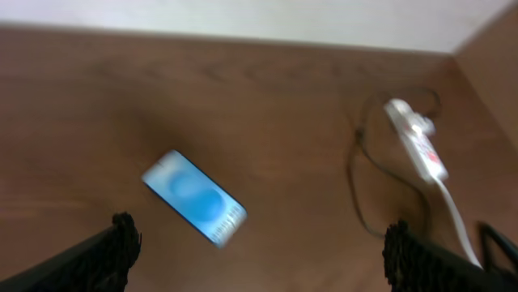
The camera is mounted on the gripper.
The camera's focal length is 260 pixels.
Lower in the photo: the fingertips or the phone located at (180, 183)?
In the photo, the fingertips appear lower than the phone located at (180, 183).
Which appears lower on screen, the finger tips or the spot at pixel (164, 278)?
In the 2D image, the spot at pixel (164, 278) appears lower than the finger tips.
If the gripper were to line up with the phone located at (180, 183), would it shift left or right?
left
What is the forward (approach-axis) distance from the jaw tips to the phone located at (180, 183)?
That'd be 281 mm.
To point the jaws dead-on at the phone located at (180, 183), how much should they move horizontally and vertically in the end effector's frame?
Shift 128 mm left and 167 mm down.
